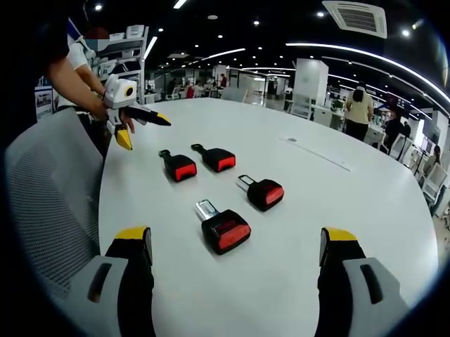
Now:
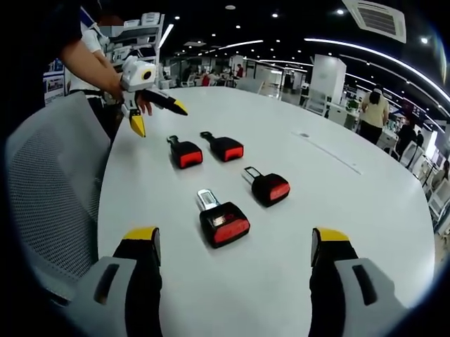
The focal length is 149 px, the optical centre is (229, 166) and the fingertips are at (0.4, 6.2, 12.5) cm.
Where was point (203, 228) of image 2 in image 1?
[206, 237]
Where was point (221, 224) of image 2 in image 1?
[223, 231]
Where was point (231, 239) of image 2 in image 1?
[234, 245]
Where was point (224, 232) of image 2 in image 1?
[227, 238]
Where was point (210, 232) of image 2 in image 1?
[214, 240]
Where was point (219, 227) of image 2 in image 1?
[222, 234]
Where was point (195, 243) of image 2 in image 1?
[199, 252]
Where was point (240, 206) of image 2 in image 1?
[240, 213]
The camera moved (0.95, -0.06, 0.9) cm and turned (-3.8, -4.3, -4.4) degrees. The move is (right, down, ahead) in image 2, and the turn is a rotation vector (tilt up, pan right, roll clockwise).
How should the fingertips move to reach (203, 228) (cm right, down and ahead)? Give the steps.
Match in image 1: (206, 237)
Lens distortion: too large to triangulate
Depth ≈ 17.3 cm
Right of the camera ≈ -3.3 cm
Down from the camera ≈ 7.7 cm
Offset = (right, down, depth) - fingertips = (-3.3, 7.7, 17.3) - (0.4, 6.2, 12.5) = (-3.7, 1.5, 4.8) cm
Between the fingers? no
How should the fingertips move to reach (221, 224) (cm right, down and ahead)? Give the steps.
Match in image 1: (223, 231)
Lens distortion: small
Corrected for the turn = (223, 231) rotated by (3.8, 4.3, 4.4) degrees = (230, 219)
Shift in x = 230 - 221 = 9 px, too small to triangulate
Depth ≈ 16.2 cm
Right of the camera ≈ -1.0 cm
Down from the camera ≈ 6.6 cm
Offset = (right, down, depth) - fingertips = (-1.0, 6.6, 16.2) - (0.4, 6.2, 12.5) = (-1.4, 0.4, 3.7) cm
Between the fingers? no
